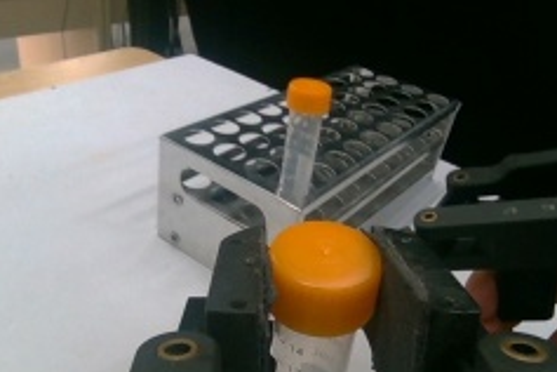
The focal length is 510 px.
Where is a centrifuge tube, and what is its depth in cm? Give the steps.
Position in the image: (309, 93)
Opposite edges: (298, 206), (310, 79)
Size in pixels = √((310 − 298)² + (206 − 79)²) = 128 px
Physical size ≈ 6.3 cm
Distance = focal length × physical size / size in pixels = 510 × 6.3 / 128 = 25.1 cm
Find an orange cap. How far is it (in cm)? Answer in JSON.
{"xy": [323, 255], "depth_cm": 9.7}
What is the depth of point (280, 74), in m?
1.33
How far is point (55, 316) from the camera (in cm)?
27.9
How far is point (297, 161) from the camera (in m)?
0.27
